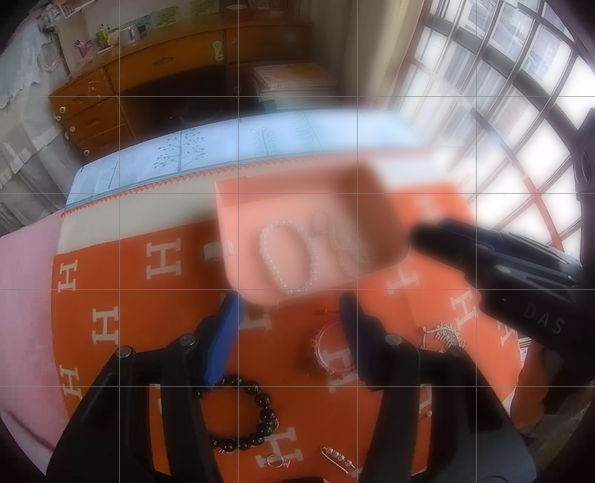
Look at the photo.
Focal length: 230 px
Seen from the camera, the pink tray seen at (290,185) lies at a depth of 10.1 in.
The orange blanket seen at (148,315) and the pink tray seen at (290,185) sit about 8.4 in from each other.
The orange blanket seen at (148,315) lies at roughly 7.7 in from the camera.
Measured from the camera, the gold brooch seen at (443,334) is 8.0 in away.
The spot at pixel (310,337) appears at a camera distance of 8.0 in.
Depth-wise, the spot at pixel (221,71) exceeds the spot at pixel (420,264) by 19.3 in.
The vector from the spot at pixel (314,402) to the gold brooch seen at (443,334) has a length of 6.4 in.
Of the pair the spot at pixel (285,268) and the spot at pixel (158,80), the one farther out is the spot at pixel (158,80).
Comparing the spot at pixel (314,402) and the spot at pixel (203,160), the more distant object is the spot at pixel (203,160).
